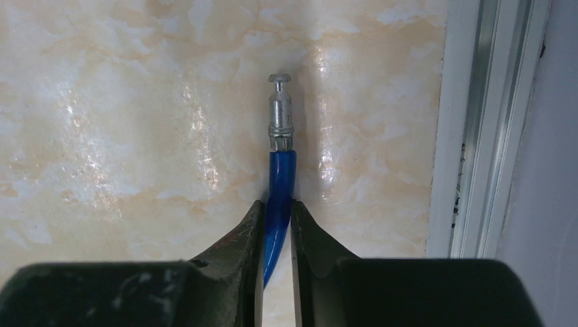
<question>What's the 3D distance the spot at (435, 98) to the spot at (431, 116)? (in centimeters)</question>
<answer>0.8 cm</answer>
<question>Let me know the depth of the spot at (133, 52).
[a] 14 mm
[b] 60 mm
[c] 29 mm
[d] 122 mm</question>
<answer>d</answer>
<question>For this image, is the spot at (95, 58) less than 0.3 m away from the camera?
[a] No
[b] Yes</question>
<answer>b</answer>
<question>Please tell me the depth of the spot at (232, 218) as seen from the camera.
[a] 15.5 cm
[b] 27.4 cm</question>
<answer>a</answer>
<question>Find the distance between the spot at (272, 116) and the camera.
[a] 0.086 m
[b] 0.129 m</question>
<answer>b</answer>
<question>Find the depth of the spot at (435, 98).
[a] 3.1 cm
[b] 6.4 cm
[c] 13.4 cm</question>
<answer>c</answer>
